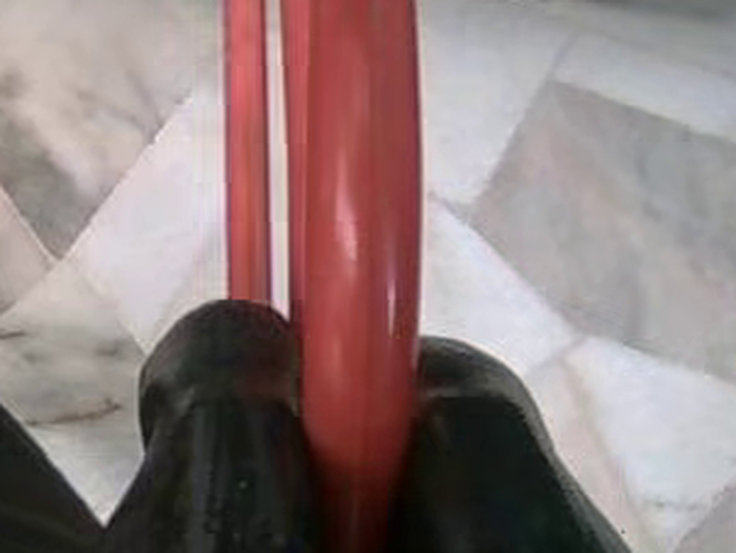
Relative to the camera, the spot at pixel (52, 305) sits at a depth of 87 centimetres.
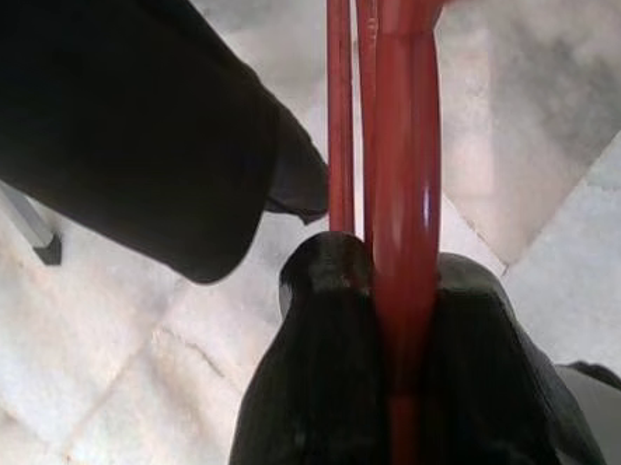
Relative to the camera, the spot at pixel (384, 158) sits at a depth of 7 centimetres.
